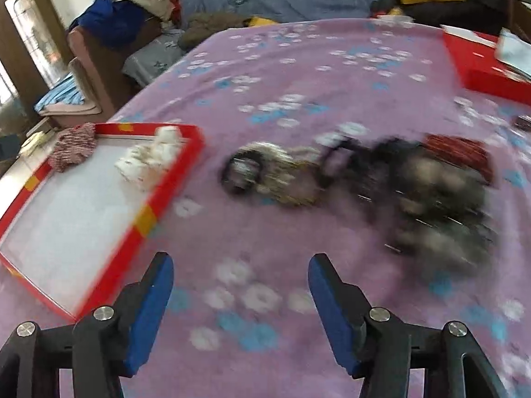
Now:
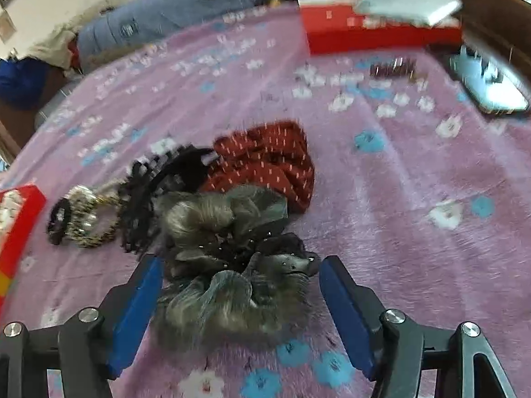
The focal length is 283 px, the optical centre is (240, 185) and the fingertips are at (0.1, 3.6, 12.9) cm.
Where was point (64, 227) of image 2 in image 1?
[256, 179]
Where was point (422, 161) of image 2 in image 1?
out of view
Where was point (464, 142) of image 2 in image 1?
out of view
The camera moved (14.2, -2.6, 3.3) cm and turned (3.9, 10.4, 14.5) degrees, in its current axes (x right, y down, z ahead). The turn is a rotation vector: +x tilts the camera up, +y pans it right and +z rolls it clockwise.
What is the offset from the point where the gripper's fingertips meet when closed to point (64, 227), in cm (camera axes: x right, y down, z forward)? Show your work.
In image 1: (256, 179)
Lens distortion: too large to triangulate
Depth ≈ 23.9 cm
Right of the camera ≈ -17.5 cm
Down from the camera ≈ 4.2 cm
Offset = (right, down, depth) - fingertips = (-17.5, 4.2, 23.9) - (0.1, 3.6, 12.9) = (-17.6, 0.6, 11.0) cm
Between the fingers? no
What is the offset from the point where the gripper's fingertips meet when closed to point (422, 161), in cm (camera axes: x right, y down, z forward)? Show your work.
In image 1: out of view, so can't triangulate
Depth ≈ 18.4 cm
Right of the camera ≈ 14.0 cm
Down from the camera ≈ -1.8 cm
Offset = (right, down, depth) - fingertips = (14.0, -1.8, 18.4) - (0.1, 3.6, 12.9) = (13.9, -5.4, 5.5) cm
Between the fingers? no
